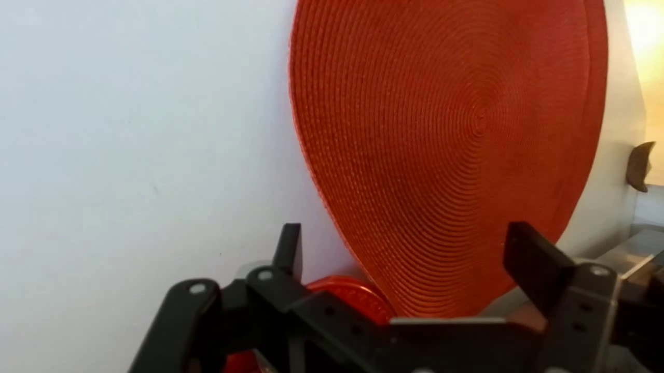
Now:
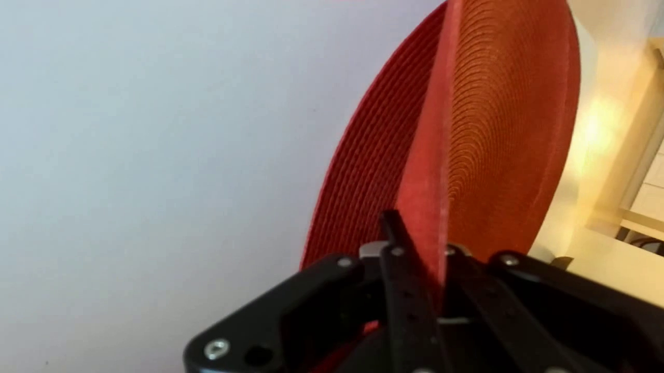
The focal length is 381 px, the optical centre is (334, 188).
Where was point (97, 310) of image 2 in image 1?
[242, 213]
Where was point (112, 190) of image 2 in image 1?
[231, 125]
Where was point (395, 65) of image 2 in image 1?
out of view
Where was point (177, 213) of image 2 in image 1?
[274, 136]
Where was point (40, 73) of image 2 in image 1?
[174, 52]
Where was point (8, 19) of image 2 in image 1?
[152, 22]
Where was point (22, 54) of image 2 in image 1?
[163, 41]
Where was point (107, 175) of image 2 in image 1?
[225, 114]
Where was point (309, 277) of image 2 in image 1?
on the gripper
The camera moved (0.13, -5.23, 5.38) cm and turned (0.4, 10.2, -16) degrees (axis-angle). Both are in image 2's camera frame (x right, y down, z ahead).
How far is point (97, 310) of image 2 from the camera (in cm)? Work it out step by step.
Same point in image 1: (242, 213)
Lens distortion: small
Corrected for the turn = (242, 213) rotated by (-0.4, -10.2, 16) degrees = (163, 179)
Parallax in y = 179 - 310 = -131 px
Pixels from centre = 179 - 188 = -9 px
Depth = (focal length * move down - pixels from centre * move ahead) / parallax = (381 * (-5.23) - (-9) * 5.38) / (-131) = (-1992.63 - (-48.42)) / (-131) = -1944.21 / (-131) = 14.8 cm
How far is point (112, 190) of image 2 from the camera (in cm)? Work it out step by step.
Same point in image 1: (231, 125)
Lens distortion: small
Corrected for the turn = (231, 125) rotated by (-0.4, -10.2, 16) degrees = (178, 87)
Parallax in y = 87 - 190 = -103 px
Pixels from centre = 87 - 188 = -101 px
Depth = (focal length * move down - pixels from centre * move ahead) / parallax = (381 * (-5.23) - (-101) * 5.38) / (-103) = (-1992.63 - (-543.38)) / (-103) = -1449.25 / (-103) = 14.1 cm
